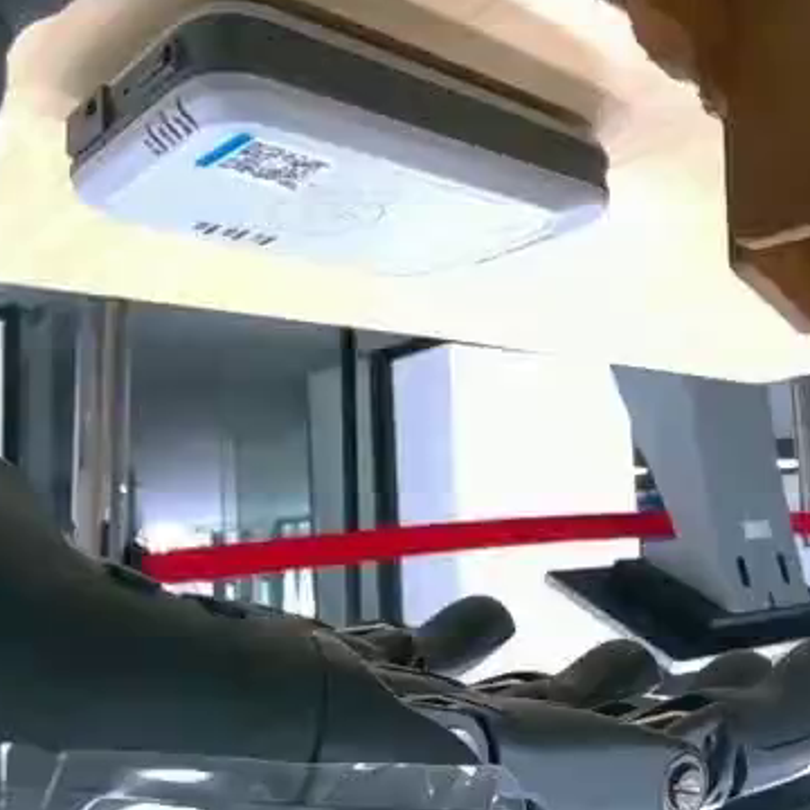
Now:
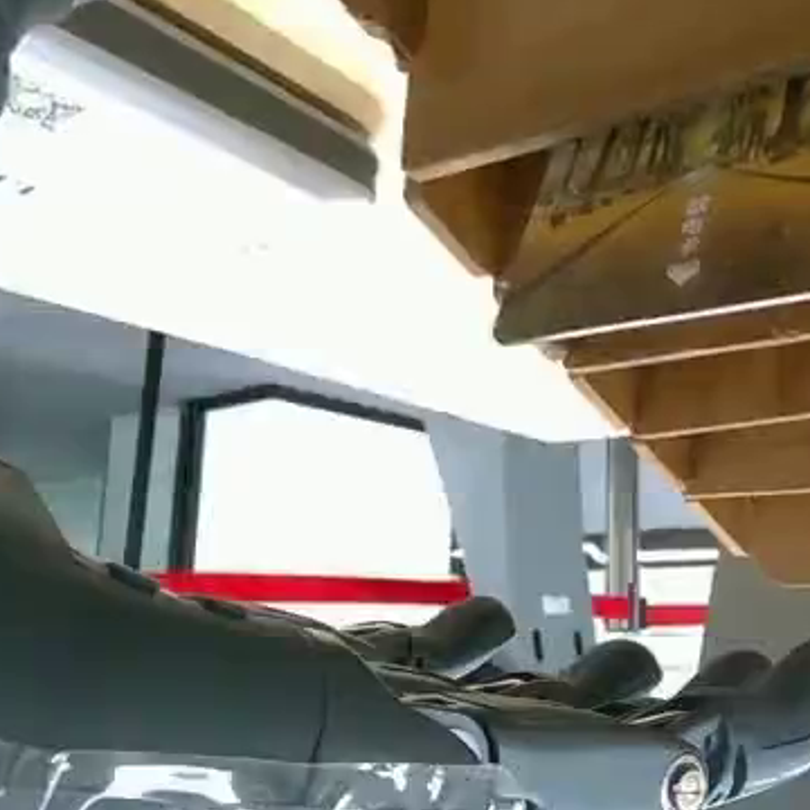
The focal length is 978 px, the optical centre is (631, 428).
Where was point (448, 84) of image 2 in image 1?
[784, 130]
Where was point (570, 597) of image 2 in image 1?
[770, 518]
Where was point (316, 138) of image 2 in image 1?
[547, 147]
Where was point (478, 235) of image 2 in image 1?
out of view
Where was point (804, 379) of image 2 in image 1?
out of view
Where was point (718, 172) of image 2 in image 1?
out of view
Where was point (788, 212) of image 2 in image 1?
out of view
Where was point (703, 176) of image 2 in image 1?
out of view
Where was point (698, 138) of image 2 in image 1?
out of view
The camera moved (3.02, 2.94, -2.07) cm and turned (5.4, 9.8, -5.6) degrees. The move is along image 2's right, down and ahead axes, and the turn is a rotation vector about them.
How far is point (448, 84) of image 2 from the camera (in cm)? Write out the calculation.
In image 1: (784, 130)
Lens distortion: small
Without the rotation = (784, 130) rotated by (-5.4, -9.8, 5.6) degrees = (637, 239)
Shift in x = 637 - 448 = 189 px
Pixels from centre = 637 - 631 = 6 px
Depth = (focal length × move right - pixels from centre × move ahead) / shift = (978 × 3.02 - 6 × (-2.07)) / 189 = (2953.56 - (-12.42)) / 189 = 2965.98 / 189 = 15.7 cm
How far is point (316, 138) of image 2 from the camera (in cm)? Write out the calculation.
In image 1: (547, 147)
Lens distortion: small
Without the rotation = (547, 147) rotated by (-5.4, -9.8, 5.6) degrees = (402, 223)
Shift in x = 402 - 316 = 86 px
Pixels from centre = 402 - 631 = -229 px
Depth = (focal length × move right - pixels from centre × move ahead) / shift = (978 × 3.02 - (-229) × (-2.07)) / 86 = (2953.56 - 474.03) / 86 = 2479.53 / 86 = 28.8 cm
